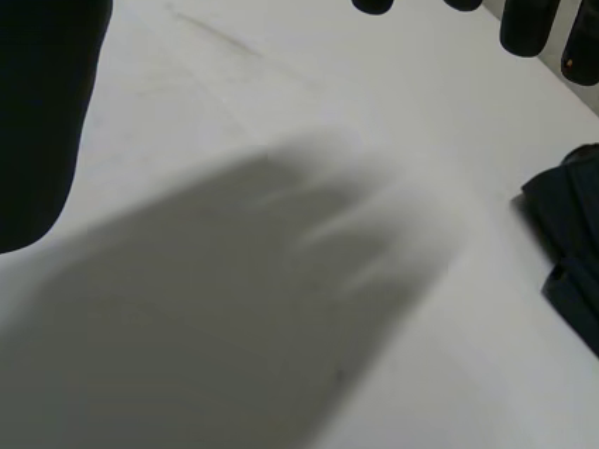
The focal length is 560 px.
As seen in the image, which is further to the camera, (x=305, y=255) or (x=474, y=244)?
(x=474, y=244)

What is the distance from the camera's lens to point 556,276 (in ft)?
0.947

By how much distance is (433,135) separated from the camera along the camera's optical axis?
1.088 feet

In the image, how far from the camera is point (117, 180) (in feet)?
0.608

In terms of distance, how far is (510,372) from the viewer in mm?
231

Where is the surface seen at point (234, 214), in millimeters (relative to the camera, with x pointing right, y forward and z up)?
(-23, 203, 4)

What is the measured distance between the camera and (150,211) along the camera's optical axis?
0.605 ft

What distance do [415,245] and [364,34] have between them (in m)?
0.185

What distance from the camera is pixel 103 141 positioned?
192 millimetres

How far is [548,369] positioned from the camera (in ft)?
0.808

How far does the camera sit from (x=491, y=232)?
0.295 meters

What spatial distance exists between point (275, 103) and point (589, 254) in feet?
0.584

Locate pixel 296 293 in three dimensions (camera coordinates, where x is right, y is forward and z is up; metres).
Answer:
(-0.001, 0.195, -0.024)

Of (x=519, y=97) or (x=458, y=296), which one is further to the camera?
(x=519, y=97)

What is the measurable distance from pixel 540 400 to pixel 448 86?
9.67 inches

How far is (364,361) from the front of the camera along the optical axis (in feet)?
0.630

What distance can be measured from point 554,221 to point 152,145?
21.5cm

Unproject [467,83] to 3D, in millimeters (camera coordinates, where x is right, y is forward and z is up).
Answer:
(133, 426, 112)

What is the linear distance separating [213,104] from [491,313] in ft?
0.505

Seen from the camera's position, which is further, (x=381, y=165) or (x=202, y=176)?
(x=381, y=165)

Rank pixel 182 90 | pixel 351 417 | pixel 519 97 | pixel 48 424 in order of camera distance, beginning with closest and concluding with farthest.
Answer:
pixel 48 424 → pixel 351 417 → pixel 182 90 → pixel 519 97

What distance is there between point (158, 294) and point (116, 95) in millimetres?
85

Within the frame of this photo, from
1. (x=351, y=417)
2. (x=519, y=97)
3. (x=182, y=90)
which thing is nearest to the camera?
(x=351, y=417)
